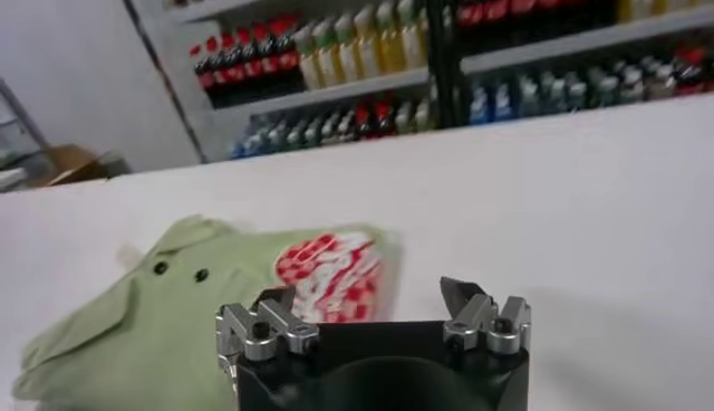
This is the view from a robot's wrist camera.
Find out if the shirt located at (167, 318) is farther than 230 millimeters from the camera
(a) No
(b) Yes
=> (b)
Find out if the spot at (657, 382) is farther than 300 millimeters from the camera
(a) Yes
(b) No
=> (b)
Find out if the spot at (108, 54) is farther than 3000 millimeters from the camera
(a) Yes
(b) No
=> (b)
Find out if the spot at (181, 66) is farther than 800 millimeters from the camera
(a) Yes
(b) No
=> (a)
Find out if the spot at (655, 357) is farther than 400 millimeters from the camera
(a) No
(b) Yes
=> (a)
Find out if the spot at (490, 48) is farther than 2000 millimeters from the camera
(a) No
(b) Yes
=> (a)
